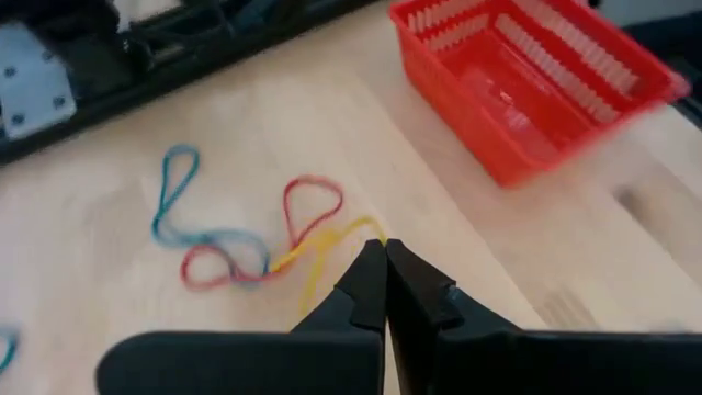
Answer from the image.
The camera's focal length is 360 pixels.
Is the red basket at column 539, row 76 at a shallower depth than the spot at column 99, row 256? nope
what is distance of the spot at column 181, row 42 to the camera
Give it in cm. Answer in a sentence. The camera is separated from the spot at column 181, row 42 by 28.6cm.
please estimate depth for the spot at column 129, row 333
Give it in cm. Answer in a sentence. The range from the camera to the spot at column 129, row 333 is 22.0cm.
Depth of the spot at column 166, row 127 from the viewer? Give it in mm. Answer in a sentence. The spot at column 166, row 127 has a depth from the camera of 280mm.
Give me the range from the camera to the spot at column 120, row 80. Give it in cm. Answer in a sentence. Relative to the camera, the spot at column 120, row 80 sits at a depth of 27.0cm.
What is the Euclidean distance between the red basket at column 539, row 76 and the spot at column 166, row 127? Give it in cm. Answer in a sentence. The Euclidean distance from the red basket at column 539, row 76 to the spot at column 166, row 127 measures 29.8cm.
